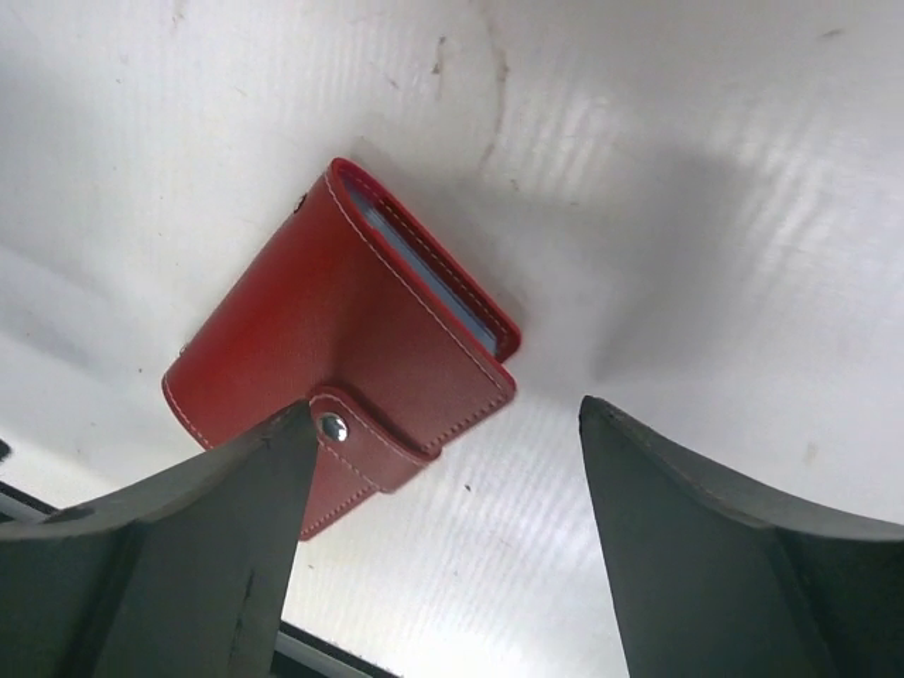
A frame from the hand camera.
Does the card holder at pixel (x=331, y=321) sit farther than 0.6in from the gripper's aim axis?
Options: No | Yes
Yes
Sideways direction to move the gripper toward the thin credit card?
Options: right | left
left
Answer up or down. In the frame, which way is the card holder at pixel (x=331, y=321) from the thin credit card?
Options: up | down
down
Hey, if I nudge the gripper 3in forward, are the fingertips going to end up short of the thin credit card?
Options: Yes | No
No
